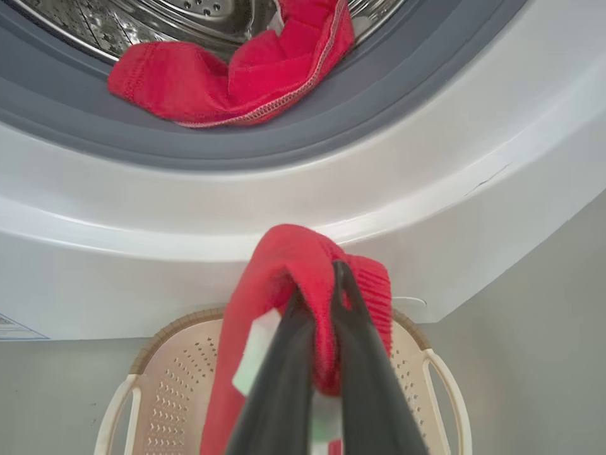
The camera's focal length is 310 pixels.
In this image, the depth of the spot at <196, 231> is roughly 253 millimeters.
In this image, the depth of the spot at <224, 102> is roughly 197 millimeters.
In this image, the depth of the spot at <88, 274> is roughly 264 millimeters.
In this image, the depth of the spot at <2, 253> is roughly 231 millimeters.
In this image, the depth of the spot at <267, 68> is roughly 199 millimeters.
